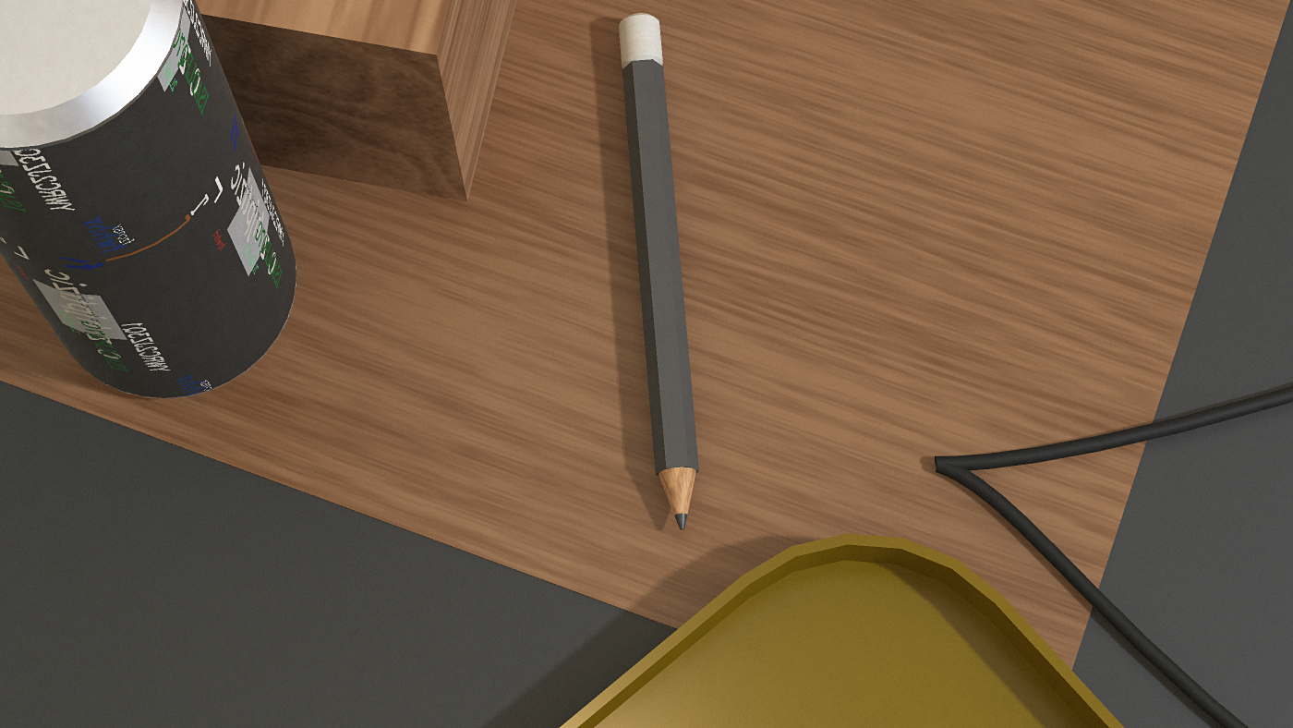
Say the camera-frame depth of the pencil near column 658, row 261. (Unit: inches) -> 20.4 in
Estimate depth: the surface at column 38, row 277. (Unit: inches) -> 17.9 in
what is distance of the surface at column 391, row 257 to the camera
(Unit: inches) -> 20.8 in
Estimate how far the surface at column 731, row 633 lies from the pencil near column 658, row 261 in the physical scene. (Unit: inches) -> 3.2 in
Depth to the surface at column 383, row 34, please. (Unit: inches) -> 18.4 in
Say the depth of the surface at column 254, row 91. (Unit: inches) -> 19.7 in
